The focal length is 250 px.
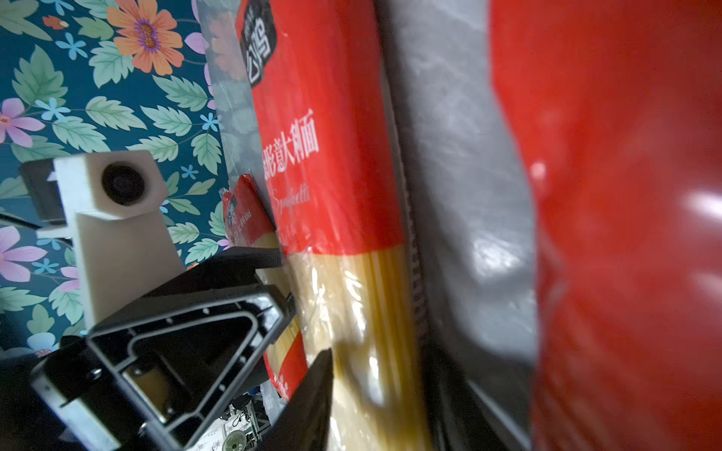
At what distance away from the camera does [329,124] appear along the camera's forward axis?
0.074 m

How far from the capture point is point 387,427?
0.078 meters

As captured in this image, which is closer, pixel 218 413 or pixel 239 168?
pixel 218 413

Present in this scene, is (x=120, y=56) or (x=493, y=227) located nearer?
(x=493, y=227)

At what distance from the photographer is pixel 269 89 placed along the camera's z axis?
9.6 cm

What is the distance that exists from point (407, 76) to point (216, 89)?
1.404 ft

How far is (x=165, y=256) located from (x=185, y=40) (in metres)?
0.476

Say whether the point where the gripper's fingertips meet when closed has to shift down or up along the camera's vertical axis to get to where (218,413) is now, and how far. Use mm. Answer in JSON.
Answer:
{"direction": "down", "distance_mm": 30}

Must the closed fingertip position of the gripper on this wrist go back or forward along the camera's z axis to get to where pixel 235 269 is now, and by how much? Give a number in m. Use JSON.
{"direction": "forward", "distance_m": 0.062}

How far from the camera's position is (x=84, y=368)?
0.108 meters

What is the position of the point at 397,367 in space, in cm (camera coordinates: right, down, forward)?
(0.6, 4.2, 7.7)

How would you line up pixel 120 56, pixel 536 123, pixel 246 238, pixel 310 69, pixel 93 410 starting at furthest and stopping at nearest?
pixel 120 56
pixel 246 238
pixel 93 410
pixel 310 69
pixel 536 123

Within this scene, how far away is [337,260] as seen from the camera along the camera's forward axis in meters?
0.079

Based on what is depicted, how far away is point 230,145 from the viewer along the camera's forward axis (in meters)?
0.382

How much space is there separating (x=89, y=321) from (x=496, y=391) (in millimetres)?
172

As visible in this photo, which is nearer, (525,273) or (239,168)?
(525,273)

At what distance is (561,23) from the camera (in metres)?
0.046

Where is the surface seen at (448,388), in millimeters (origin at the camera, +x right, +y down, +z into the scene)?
(21, 48, 75)

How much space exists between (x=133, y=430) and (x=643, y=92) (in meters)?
0.199

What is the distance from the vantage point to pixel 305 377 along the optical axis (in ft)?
0.249

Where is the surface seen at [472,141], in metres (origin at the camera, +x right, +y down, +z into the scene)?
(0.025, -0.019, 0.067)

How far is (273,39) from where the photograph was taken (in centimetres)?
8.6

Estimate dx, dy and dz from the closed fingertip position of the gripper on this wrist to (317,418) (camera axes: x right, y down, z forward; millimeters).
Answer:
(-16, 1, -25)

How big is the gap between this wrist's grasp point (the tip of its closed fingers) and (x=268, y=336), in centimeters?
4.6

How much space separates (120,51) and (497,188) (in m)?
0.607

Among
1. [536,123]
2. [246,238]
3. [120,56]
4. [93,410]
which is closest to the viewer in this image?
[536,123]

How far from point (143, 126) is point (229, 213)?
0.324 metres
